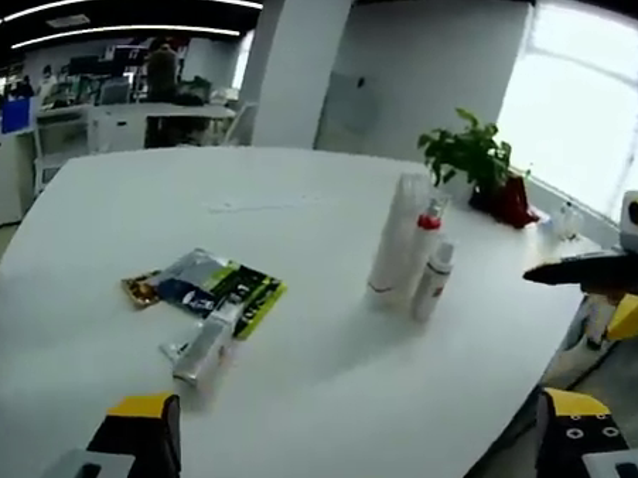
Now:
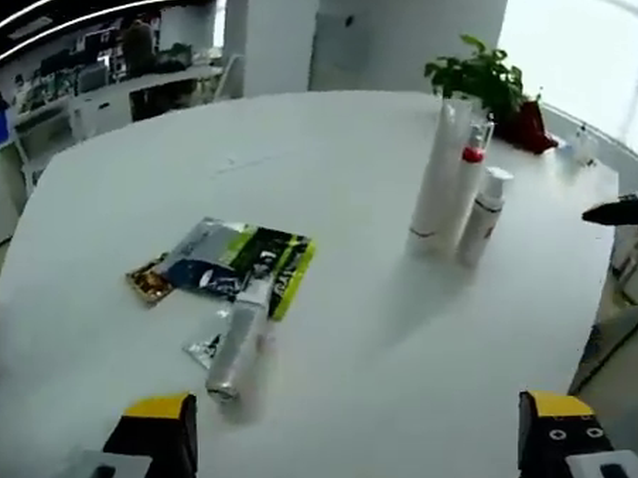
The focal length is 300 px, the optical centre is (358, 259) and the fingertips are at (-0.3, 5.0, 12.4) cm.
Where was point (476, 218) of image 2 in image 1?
[426, 278]
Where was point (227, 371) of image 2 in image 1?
[193, 365]
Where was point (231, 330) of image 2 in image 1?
[200, 337]
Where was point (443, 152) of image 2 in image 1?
[399, 218]
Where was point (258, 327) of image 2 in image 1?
[223, 340]
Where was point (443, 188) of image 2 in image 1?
[399, 250]
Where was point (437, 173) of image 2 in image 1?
[393, 236]
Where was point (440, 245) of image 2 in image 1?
[396, 300]
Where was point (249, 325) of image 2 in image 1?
[216, 336]
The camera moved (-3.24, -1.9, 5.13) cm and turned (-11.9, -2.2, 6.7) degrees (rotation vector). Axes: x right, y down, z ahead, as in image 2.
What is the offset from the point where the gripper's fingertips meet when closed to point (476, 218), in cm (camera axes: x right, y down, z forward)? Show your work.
In image 1: (426, 278)
Lens distortion: too large to triangulate
Depth by eye ~ 31.6 cm
Right of the camera ~ 13.2 cm
Down from the camera ~ -4.6 cm
From the fingertips = (right, down, depth) - fingertips = (13.2, -4.6, 31.6) - (-0.3, 5.0, 12.4) = (13.5, -9.6, 19.2) cm
Between the fingers? no
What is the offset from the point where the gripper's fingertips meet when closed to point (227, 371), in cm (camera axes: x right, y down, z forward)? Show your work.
In image 1: (193, 365)
Lens distortion: too large to triangulate
Depth by eye ~ 18.3 cm
Right of the camera ~ -9.1 cm
Down from the camera ~ 7.7 cm
From the fingertips = (right, down, depth) - fingertips = (-9.1, 7.7, 18.3) - (-0.3, 5.0, 12.4) = (-8.8, 2.7, 5.9) cm
Between the fingers? no
